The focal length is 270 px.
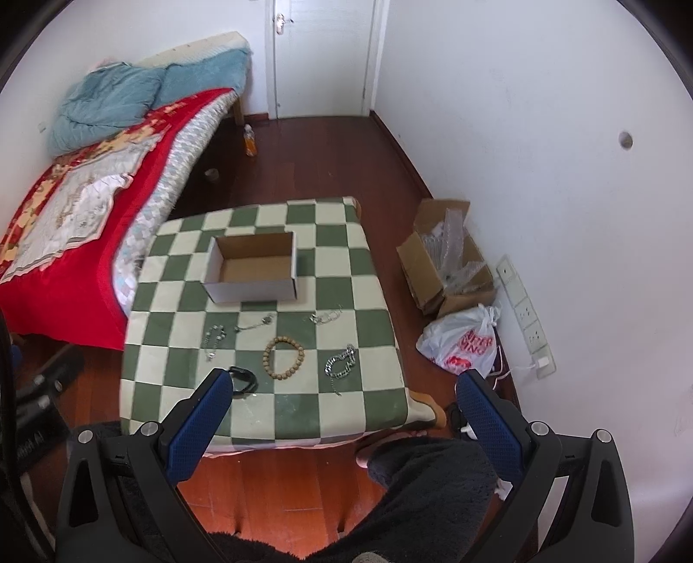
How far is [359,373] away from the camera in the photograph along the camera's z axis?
0.438 m

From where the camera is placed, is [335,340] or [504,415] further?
[335,340]

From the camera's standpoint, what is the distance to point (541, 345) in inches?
25.61

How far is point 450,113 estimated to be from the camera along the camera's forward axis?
37.05 inches

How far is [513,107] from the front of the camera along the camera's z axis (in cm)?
57.7

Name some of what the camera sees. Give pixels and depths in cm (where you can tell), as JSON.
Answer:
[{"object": "open cardboard box", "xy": [254, 269], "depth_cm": 53.4}, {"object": "checkered desk", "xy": [347, 260], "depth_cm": 56.5}, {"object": "wooden bead bracelet", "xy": [284, 353]}]

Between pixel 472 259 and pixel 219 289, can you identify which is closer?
pixel 219 289

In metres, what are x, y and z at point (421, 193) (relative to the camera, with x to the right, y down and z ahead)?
(0.432, -0.570, 1.390)

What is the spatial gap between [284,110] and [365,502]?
262.1 cm

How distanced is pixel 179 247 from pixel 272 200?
83.0 centimetres

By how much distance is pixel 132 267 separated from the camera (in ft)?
1.688

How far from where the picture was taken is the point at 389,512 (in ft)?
0.911

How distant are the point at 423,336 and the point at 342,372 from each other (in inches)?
21.16

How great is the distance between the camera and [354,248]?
0.584 metres

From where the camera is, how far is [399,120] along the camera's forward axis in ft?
5.002

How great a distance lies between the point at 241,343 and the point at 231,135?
200.7 centimetres

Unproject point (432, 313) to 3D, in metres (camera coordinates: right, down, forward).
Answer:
(0.338, 0.074, 0.995)

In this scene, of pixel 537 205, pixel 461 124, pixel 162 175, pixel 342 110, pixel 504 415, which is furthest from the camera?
pixel 342 110
